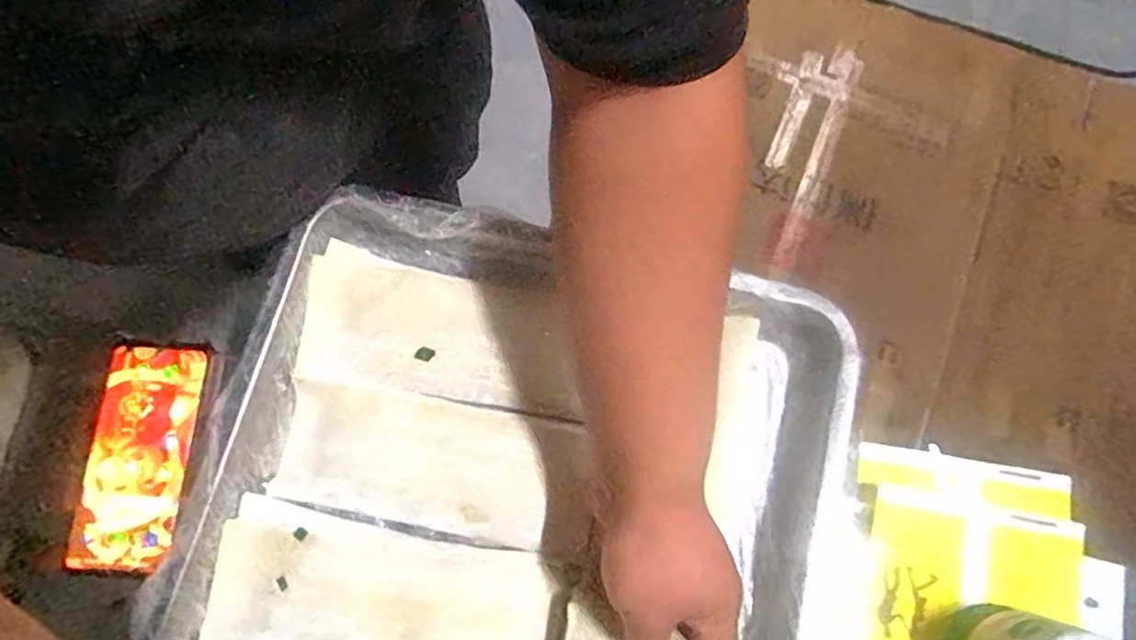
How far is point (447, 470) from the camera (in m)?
0.427
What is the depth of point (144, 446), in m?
0.463
